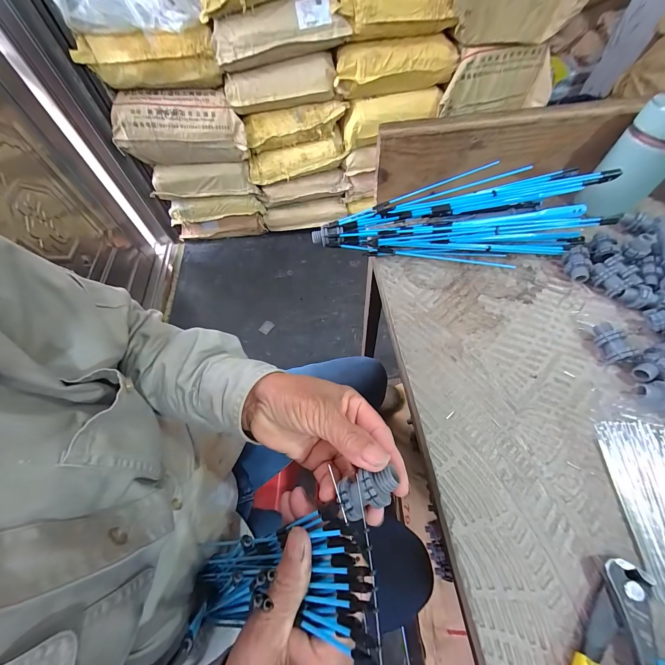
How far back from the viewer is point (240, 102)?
3.352 ft

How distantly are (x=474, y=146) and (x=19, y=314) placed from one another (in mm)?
443

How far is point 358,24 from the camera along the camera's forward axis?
922mm

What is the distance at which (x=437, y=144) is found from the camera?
13.06 inches

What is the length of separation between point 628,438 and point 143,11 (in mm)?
1369

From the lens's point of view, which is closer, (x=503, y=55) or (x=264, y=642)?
(x=264, y=642)

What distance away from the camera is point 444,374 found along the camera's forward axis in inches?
10.90

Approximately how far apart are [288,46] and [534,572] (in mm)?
1351

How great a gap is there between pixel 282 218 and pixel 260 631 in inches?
56.03

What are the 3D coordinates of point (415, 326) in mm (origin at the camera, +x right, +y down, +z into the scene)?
(87, -6, 303)

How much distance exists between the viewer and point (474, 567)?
20.4 cm

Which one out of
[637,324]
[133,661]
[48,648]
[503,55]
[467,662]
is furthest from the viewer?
[503,55]

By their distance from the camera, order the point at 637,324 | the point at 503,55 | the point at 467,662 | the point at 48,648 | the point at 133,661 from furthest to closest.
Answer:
the point at 503,55
the point at 467,662
the point at 637,324
the point at 133,661
the point at 48,648

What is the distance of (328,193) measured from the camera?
1299 millimetres

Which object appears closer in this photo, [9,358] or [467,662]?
[9,358]

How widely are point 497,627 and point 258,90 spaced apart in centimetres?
136.1

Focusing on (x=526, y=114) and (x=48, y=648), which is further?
(x=526, y=114)

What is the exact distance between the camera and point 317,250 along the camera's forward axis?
1358mm

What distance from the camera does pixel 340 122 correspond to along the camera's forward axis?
1.151 metres

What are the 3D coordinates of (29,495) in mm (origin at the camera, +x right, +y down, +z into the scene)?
(-154, 83, 146)

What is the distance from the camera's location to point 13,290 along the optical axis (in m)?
0.169

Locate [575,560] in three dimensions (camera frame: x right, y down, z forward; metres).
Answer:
(0.172, 0.162, 0.205)

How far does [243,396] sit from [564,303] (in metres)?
0.344
